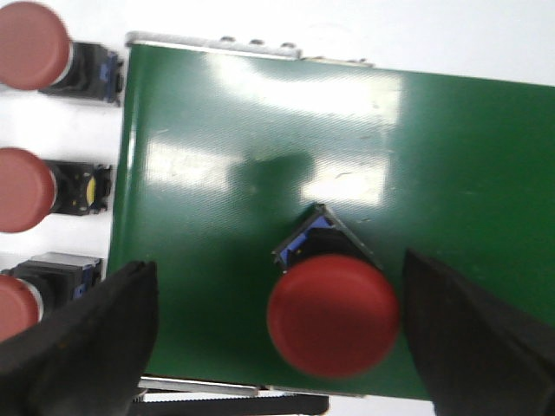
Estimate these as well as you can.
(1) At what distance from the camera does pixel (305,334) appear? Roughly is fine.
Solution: 0.12 m
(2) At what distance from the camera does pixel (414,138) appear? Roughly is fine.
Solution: 0.19 m
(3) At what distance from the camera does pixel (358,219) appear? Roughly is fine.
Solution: 0.19 m
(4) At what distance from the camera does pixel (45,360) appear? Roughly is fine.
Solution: 0.07 m
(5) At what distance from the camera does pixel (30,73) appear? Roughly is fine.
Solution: 0.19 m
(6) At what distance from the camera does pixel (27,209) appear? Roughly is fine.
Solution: 0.19 m
